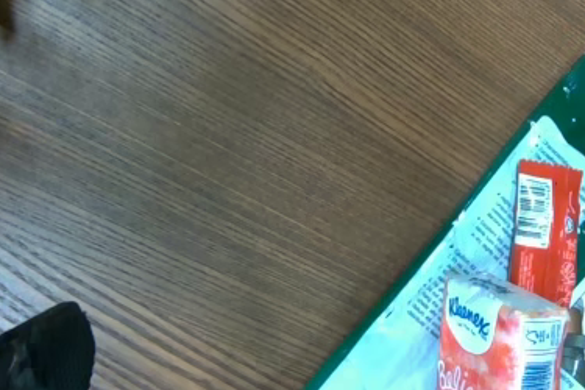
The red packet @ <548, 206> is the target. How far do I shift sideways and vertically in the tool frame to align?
0.089 meters right, then 0.053 meters down
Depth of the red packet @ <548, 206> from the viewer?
0.233 meters
